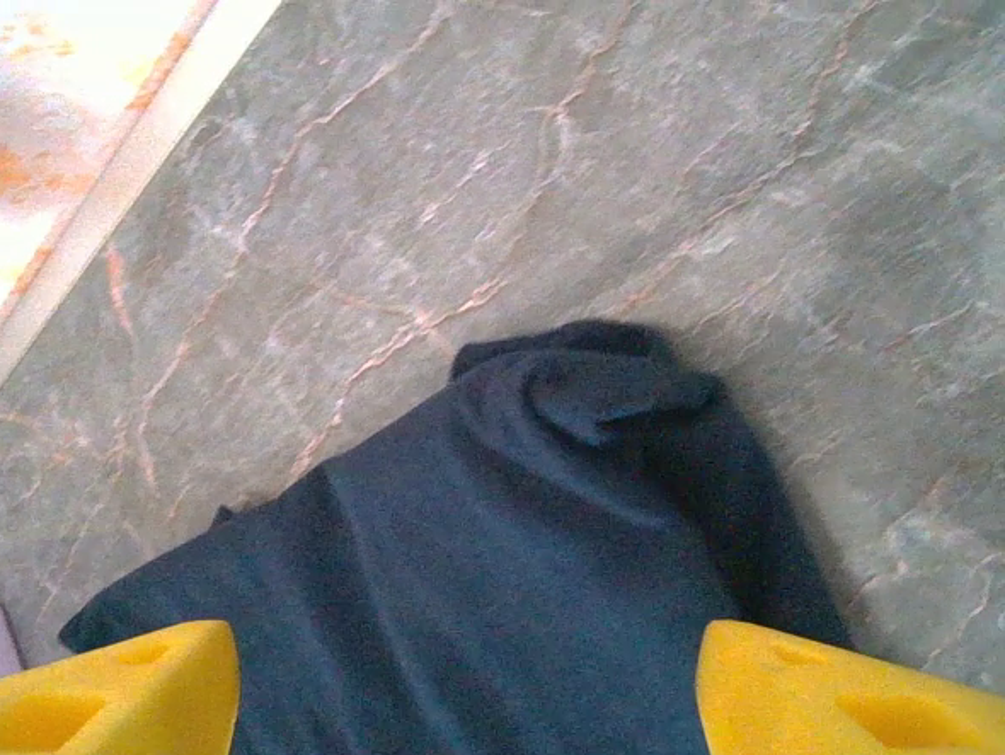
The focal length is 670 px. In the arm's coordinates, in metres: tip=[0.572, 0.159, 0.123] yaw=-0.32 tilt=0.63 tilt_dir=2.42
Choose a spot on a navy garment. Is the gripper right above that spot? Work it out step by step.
Navy garment: pixel (469, 612)
Where the gripper would land: (644, 499)
Error right in the picture: about -0.047 m
Error up in the picture: about -0.043 m
Picture right, in the arm's axes = (cos(yaw), sin(yaw)) = (cos(-0.32), sin(-0.32)) = (0.949, -0.315)
Picture up, in the arm's axes = (-sin(yaw), cos(yaw)) = (0.315, 0.949)
Move = error right * picture right + error up * picture up = -0.047 * (0.949, -0.315) + (-0.043) * (0.315, 0.949) = (-0.058, -0.026) m
Target = tip + move = (0.572, 0.159) + (-0.058, -0.026) = (0.514, 0.133) m
Distance to move = sqrt((-0.058)^2 + (-0.026)^2) = 0.064 m
Lined up (within 0.02 m)? 0.064 >= 0.02, so no
